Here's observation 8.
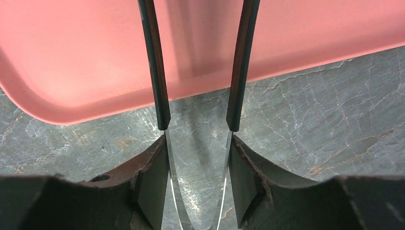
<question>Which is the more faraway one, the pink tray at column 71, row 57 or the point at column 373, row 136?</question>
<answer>The point at column 373, row 136</answer>
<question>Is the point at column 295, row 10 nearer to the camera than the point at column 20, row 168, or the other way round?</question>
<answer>The point at column 295, row 10</answer>
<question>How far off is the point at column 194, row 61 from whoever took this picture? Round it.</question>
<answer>15cm</answer>
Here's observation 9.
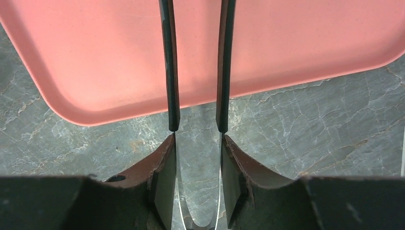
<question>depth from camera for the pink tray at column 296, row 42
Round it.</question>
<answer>17cm</answer>
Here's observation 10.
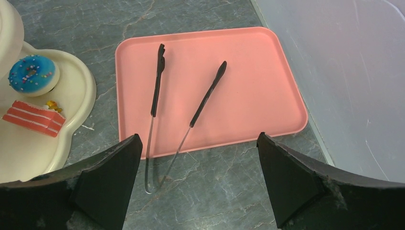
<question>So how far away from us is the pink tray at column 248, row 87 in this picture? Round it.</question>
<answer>37cm</answer>
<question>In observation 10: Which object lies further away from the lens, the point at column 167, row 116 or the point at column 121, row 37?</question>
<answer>The point at column 121, row 37</answer>
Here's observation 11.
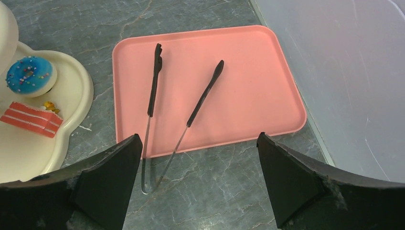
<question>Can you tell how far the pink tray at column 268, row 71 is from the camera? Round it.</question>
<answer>38cm</answer>
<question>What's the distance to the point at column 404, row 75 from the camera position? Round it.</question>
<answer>24cm</answer>
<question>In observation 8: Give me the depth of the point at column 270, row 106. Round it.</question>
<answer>17cm</answer>
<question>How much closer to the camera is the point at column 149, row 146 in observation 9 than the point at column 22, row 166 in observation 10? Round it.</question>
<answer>8cm</answer>
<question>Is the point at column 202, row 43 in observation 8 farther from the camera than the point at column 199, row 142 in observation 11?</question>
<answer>No</answer>
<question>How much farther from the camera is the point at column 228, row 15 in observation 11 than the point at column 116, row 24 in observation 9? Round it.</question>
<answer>26cm</answer>
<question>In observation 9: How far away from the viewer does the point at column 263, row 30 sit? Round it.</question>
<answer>16cm</answer>
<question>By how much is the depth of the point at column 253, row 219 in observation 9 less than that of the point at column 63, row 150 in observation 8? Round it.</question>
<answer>12cm</answer>
